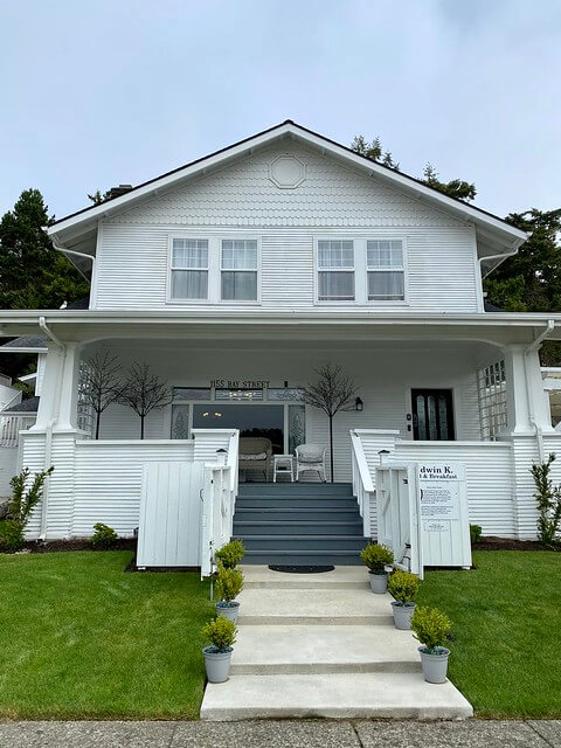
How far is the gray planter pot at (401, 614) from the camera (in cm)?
493.8
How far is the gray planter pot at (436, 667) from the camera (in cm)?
391.4
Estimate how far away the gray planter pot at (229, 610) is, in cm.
484.0
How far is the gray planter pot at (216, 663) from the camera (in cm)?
388.5
